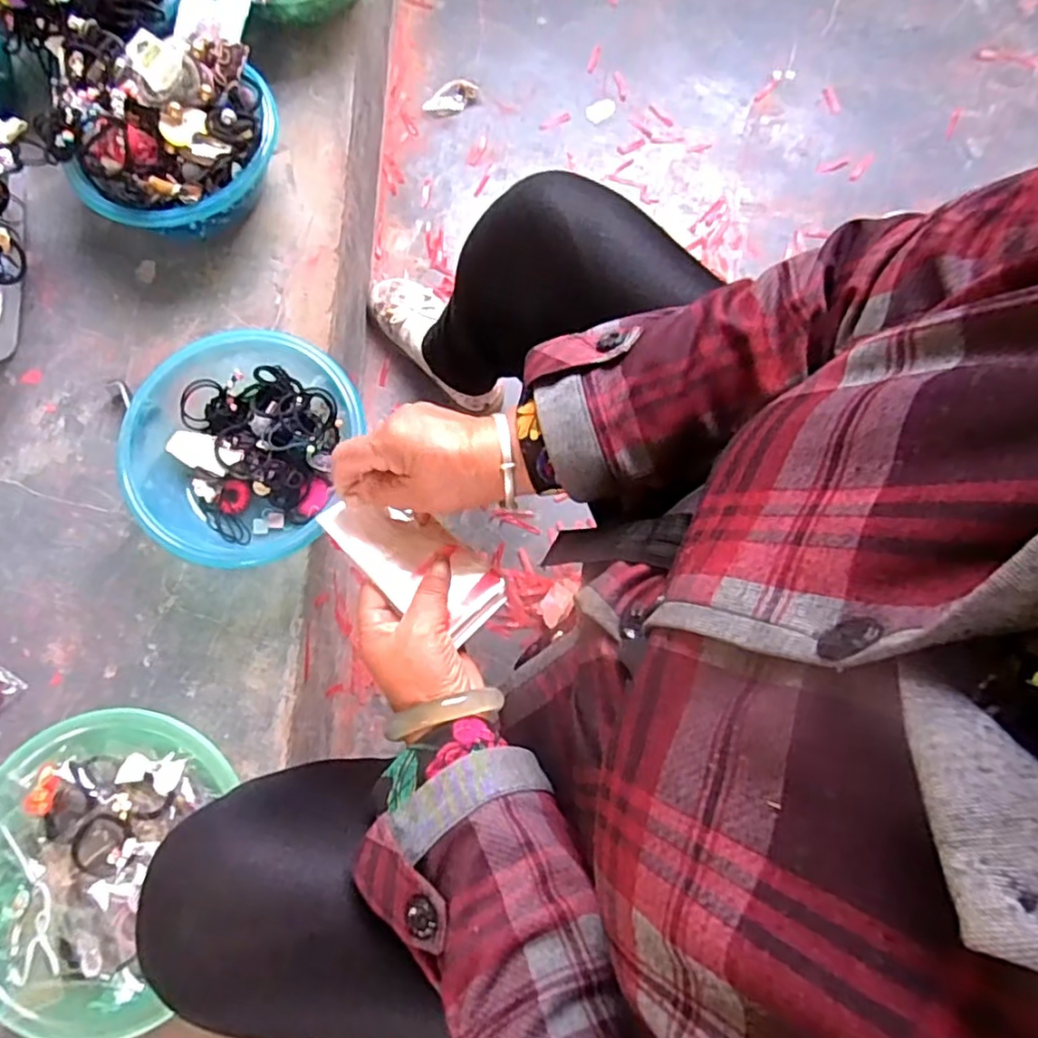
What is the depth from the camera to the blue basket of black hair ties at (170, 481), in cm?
63.8
